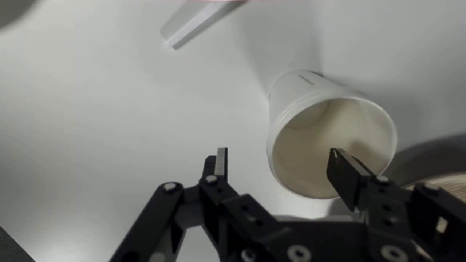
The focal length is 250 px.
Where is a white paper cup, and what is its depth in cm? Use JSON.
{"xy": [326, 116], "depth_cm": 23.7}
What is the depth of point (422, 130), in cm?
25.9
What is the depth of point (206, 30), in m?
0.22
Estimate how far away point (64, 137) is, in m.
0.27
